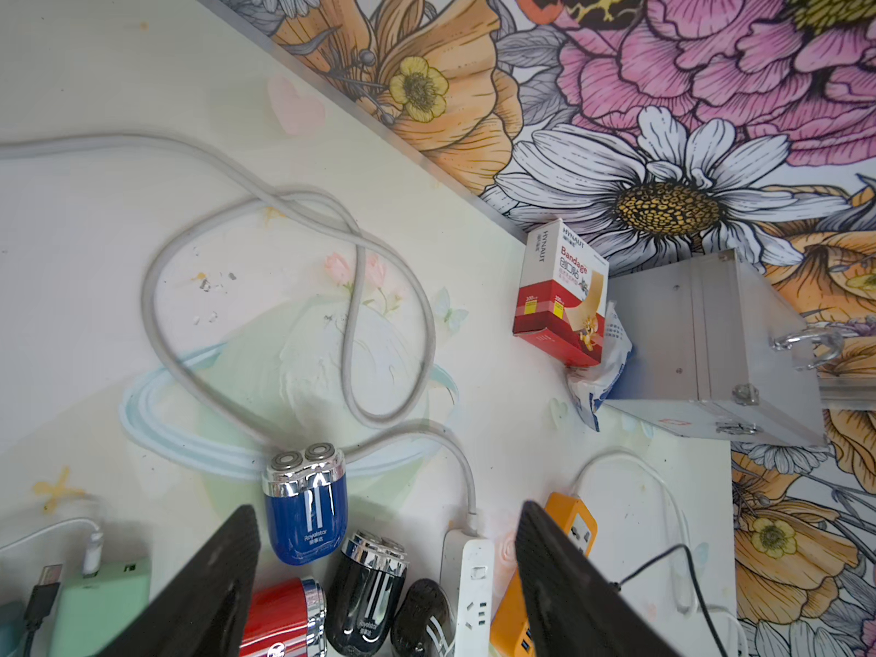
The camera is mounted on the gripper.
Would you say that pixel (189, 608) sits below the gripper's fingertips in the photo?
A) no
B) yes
B
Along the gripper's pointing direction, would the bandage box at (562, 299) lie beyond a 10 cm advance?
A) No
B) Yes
B
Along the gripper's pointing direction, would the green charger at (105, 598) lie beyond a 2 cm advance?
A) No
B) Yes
B
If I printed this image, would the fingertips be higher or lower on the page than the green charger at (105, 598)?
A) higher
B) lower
A
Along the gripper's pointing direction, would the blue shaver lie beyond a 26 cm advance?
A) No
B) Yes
A
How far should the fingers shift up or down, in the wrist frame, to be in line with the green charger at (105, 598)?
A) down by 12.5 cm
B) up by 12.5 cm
A
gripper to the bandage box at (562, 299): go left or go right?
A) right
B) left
A
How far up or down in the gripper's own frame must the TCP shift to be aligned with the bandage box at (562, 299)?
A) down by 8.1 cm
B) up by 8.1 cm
A
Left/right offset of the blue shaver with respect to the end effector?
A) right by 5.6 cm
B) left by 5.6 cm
B
